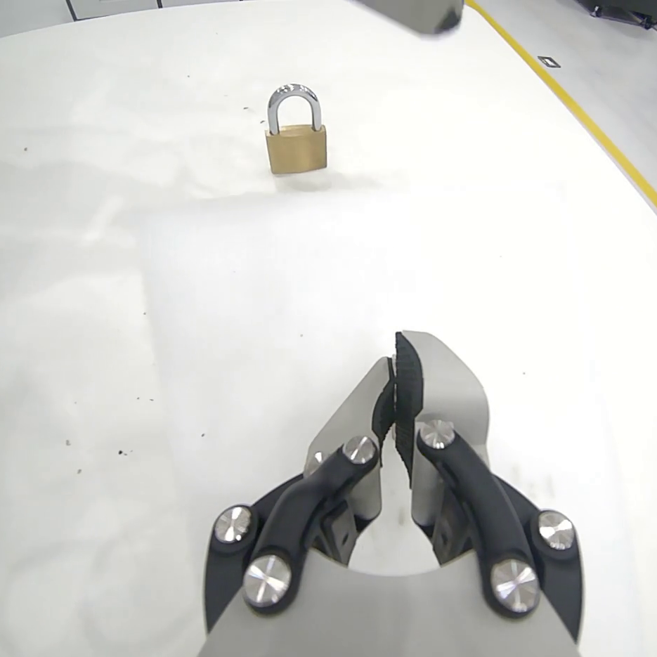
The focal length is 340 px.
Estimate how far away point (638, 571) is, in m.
0.182
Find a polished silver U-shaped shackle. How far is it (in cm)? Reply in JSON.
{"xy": [296, 90], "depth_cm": 23.0}
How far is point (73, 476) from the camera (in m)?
0.161
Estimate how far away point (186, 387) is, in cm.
18.8
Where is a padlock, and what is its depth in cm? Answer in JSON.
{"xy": [296, 150], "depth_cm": 25.3}
